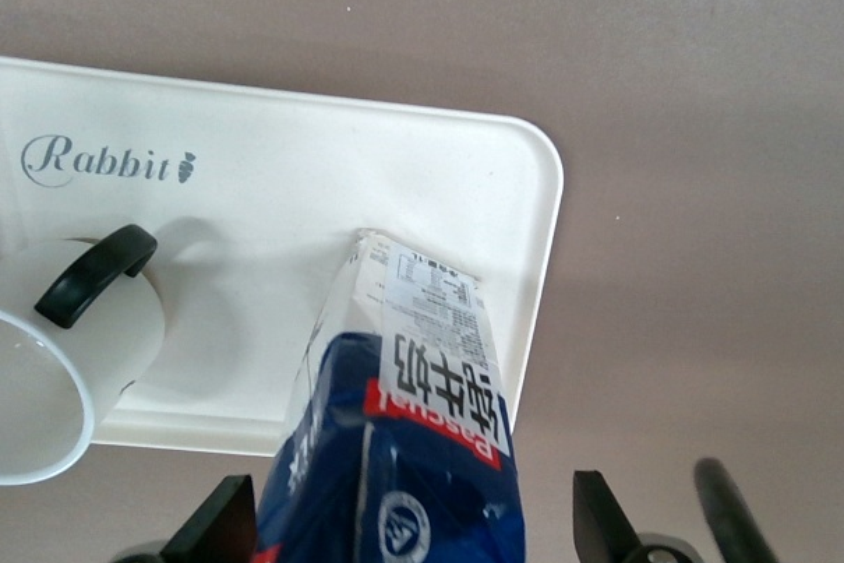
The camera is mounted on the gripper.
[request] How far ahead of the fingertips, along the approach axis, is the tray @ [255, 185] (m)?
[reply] Around 0.130 m
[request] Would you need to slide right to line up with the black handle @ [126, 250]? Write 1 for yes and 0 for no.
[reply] 0
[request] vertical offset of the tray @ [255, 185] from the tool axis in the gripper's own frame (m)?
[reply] 0.097 m up
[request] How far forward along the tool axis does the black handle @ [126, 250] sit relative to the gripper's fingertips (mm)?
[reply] Around 87 mm
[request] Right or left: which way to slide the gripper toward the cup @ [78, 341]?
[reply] Left
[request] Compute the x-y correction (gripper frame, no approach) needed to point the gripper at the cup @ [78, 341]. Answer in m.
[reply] 0.145 m to the left / 0.028 m up
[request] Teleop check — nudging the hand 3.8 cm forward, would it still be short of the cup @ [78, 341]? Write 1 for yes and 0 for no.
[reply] 1
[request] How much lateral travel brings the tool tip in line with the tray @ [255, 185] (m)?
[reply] 0.089 m to the left
